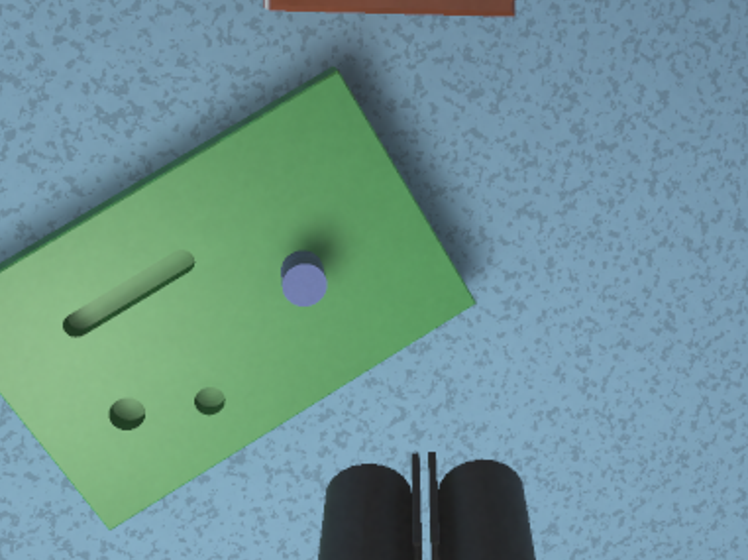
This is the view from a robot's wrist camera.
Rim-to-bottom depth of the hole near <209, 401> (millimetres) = 4 mm
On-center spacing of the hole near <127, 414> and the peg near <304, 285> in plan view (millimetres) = 53 mm
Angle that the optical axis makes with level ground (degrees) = 72 degrees
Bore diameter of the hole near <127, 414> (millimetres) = 8 mm
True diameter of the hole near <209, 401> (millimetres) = 7 mm
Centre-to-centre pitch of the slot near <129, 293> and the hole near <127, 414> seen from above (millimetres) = 29 mm
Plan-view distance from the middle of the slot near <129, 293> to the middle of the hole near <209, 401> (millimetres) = 32 mm
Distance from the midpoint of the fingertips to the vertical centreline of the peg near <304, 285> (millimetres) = 10 mm
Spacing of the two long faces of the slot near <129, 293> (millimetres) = 6 mm
